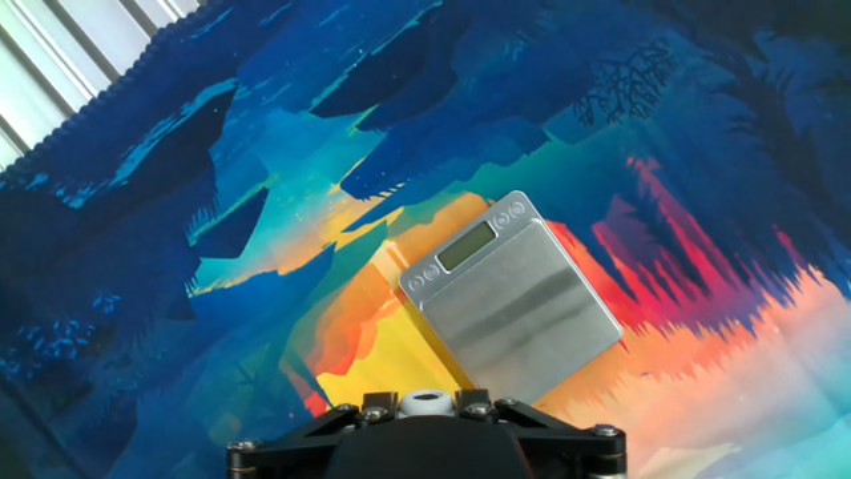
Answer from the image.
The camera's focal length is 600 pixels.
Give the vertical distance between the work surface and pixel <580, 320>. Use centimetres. Relative to the work surface, the height of pixel <580, 320> is 1.6 centimetres.
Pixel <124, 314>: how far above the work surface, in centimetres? Relative to the work surface, the height of pixel <124, 314> is 0.0 centimetres.
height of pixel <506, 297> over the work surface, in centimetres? Relative to the work surface, the height of pixel <506, 297> is 1.6 centimetres.
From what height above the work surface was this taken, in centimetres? The lens's height over the work surface is 42.9 centimetres.
